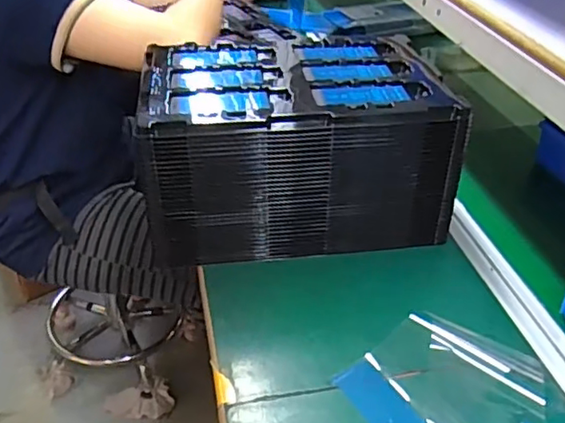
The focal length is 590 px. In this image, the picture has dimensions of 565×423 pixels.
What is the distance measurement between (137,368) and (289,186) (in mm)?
898

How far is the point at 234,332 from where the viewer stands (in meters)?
0.577

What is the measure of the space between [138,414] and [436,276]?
3.041 feet

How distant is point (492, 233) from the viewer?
739 mm

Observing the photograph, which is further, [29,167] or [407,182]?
[29,167]

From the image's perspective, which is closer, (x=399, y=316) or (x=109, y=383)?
(x=399, y=316)

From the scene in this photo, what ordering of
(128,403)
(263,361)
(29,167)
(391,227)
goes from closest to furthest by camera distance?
(263,361) < (391,227) < (29,167) < (128,403)

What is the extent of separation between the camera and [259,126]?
23.21 inches

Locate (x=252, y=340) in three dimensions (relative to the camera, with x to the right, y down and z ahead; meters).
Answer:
(-0.028, 0.124, 0.570)

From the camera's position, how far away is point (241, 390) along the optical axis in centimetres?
52.2

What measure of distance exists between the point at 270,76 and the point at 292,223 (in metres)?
0.168

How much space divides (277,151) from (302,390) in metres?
0.236

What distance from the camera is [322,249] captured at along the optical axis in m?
0.677

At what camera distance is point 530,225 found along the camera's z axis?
0.886 metres

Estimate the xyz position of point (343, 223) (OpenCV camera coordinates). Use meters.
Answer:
(0.068, 0.014, 0.663)

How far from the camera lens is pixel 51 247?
40.72 inches

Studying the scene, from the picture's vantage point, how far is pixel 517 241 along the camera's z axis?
28.56 inches

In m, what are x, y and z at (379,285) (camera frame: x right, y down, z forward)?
(0.099, 0.075, 0.605)

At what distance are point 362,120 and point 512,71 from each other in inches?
6.63

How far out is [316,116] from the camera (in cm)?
58.9

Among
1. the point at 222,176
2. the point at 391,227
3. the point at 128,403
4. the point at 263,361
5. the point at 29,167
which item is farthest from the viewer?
the point at 128,403

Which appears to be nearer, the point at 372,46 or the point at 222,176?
the point at 222,176

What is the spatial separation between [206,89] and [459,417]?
404 millimetres
